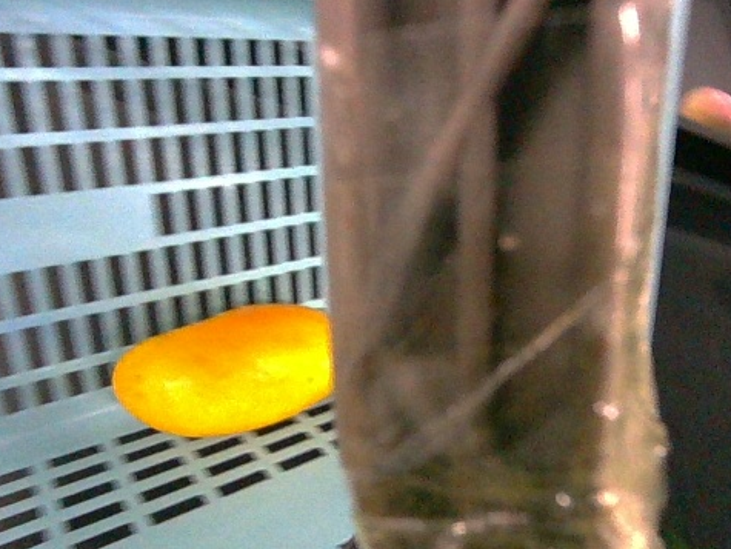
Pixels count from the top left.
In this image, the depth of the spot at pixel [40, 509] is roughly 0.274 metres.
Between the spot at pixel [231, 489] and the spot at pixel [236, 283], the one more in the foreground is the spot at pixel [231, 489].
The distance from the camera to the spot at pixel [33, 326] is 0.295 metres.
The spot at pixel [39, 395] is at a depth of 0.302 metres.
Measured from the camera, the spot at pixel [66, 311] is 0.299 metres away.
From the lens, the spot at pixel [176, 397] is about 0.288 metres away.
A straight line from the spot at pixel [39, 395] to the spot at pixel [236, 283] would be 0.107 metres long.
